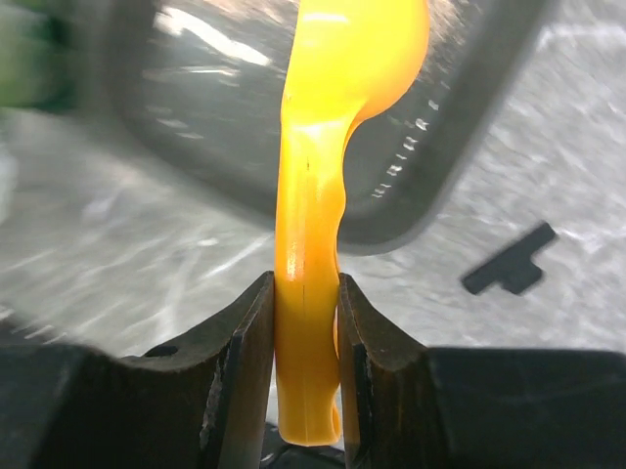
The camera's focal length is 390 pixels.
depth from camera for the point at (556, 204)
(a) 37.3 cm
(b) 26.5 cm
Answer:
(a)
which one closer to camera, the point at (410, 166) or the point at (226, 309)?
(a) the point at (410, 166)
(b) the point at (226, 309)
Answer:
(b)
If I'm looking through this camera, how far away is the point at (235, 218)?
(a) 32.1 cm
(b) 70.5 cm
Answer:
(a)
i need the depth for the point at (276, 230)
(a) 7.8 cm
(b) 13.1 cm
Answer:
(b)
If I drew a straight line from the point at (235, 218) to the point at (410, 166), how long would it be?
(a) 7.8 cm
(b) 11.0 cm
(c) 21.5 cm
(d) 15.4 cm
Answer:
(d)
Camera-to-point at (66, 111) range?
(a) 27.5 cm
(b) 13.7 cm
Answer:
(a)
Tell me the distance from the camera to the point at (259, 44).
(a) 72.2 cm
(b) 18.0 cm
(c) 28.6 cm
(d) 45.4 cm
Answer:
(c)
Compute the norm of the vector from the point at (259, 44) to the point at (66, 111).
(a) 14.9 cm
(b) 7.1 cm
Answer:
(a)
